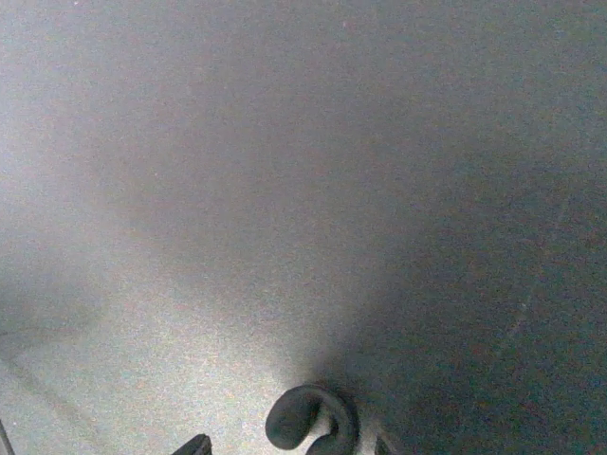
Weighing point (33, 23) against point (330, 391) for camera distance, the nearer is point (330, 391).
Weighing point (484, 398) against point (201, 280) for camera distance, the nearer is point (484, 398).
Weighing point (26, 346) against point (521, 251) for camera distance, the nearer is point (521, 251).
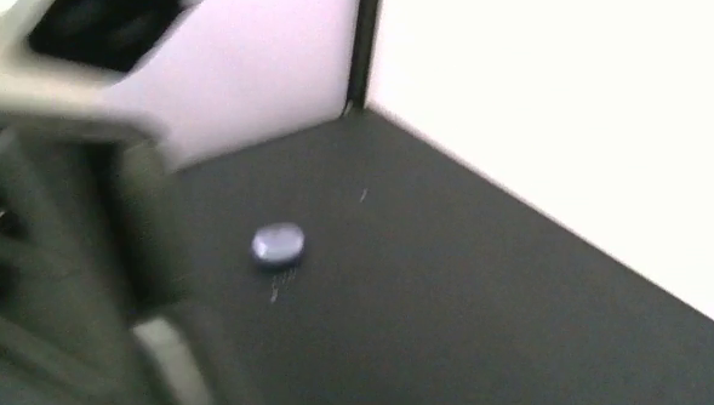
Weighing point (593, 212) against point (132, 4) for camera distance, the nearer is point (132, 4).
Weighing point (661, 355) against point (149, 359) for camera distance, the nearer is point (149, 359).
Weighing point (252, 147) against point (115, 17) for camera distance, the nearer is point (115, 17).
